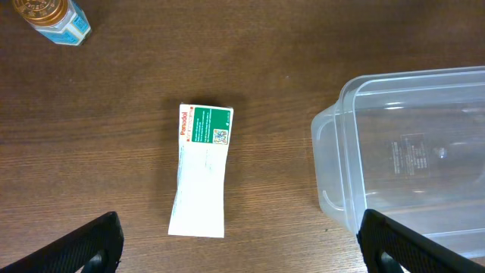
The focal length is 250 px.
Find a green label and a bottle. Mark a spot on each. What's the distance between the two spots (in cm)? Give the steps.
Green label: at (211, 118), depth ≈ 23.3 cm
Bottle: at (54, 16), depth ≈ 21.3 cm
Offset in the image plane ≈ 16.1 cm
Depth offset = 23.3 - 21.3 = 2.0 cm
Total distance = sqrt(offset in the image plane^2 + depth offset^2) = sqrt(16.1^2 + 2.0^2) = 16.2 cm
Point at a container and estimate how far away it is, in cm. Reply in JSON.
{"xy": [398, 136], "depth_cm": 27.6}
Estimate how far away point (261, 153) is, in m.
0.263
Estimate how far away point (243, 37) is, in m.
0.275
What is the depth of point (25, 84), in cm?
25.1
